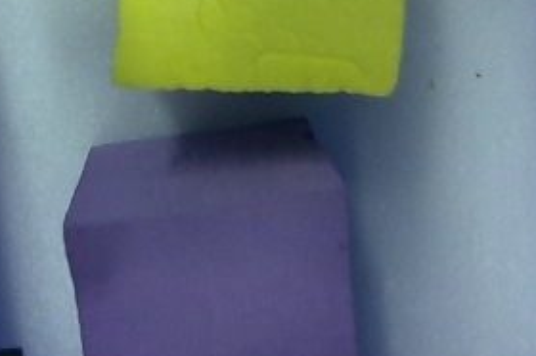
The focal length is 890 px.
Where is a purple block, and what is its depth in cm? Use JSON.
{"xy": [205, 238], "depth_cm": 18.0}
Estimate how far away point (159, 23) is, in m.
0.17
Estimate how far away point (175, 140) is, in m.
0.23
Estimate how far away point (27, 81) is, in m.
0.24
